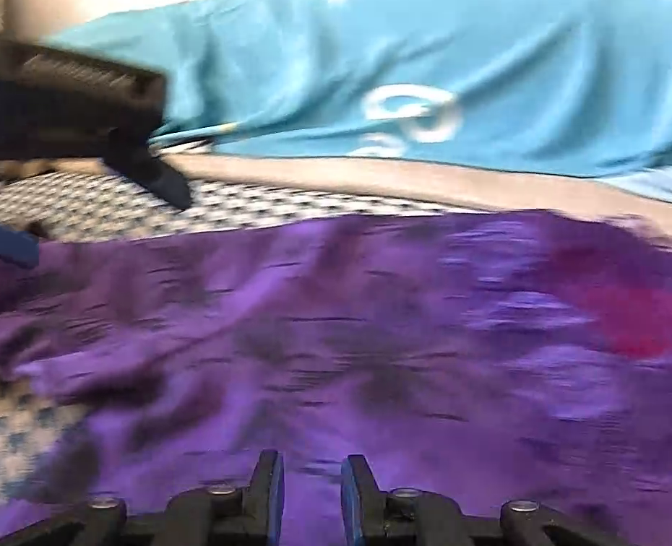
Tell me the distance from the viewpoint to the point at (515, 53). Measure in m. Reply in plain English.
=> It's about 0.364 meters away.
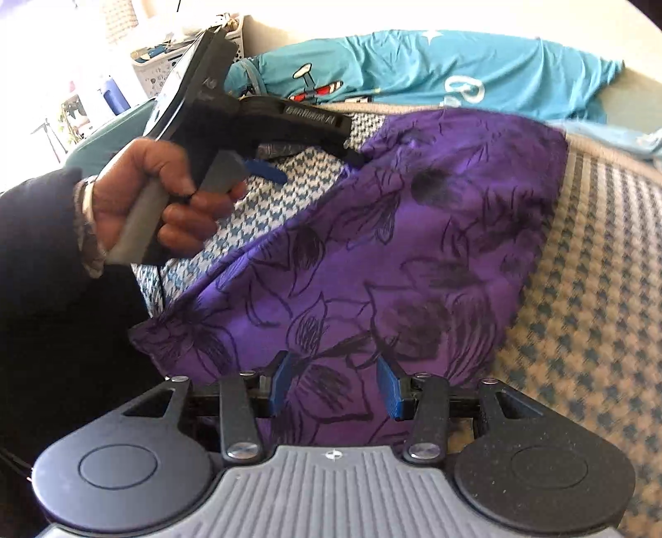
Tell me the distance from the viewpoint to the point at (238, 104). Measure in m. Reply in plain English.
=> It's about 0.178 meters away.
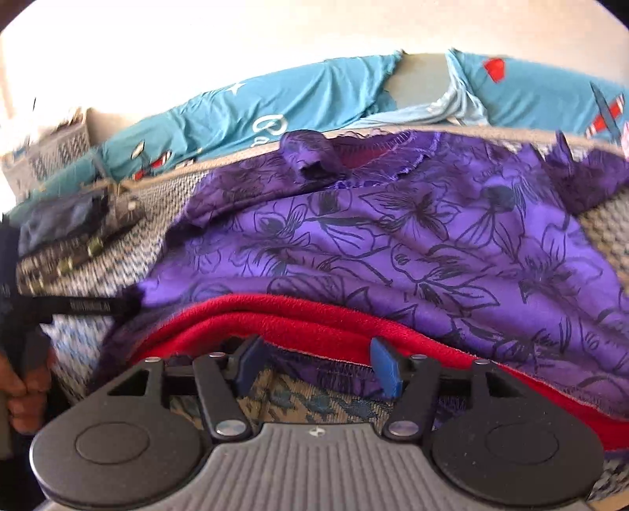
Tell me the distance from the viewpoint to the point at (507, 268). Measure in m. Reply in plain English.
=> It's about 0.193 meters away.
